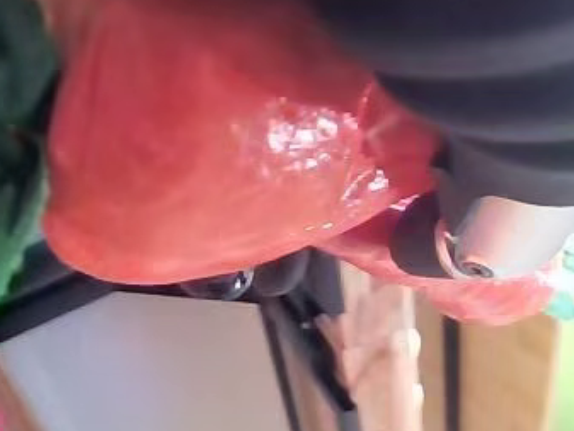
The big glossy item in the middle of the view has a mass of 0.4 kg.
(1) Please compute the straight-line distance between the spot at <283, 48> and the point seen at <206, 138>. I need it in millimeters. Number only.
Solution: 16
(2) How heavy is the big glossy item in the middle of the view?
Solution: Its mass is 0.4 kg.
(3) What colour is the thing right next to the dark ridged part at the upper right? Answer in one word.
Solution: Red
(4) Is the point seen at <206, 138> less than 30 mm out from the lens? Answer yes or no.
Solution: No
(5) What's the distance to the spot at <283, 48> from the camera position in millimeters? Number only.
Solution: 70
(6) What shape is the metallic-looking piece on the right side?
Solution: Roughly cylindrical, with a rounded end
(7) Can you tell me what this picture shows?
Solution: A close-up of a shiny red object beside dark gripper parts, with some green at the edges and a blurry background of pale, black and wood-coloured surfaces.
